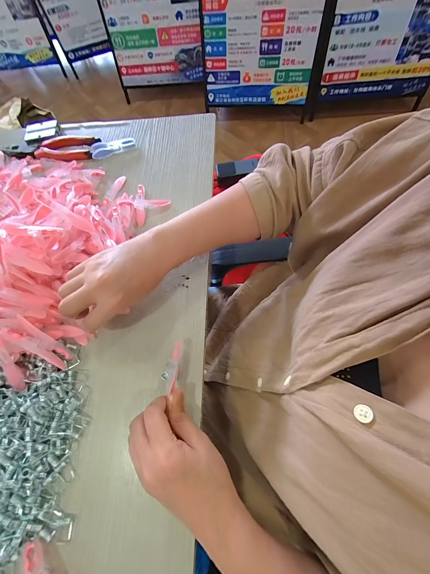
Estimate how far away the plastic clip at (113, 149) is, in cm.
43.3
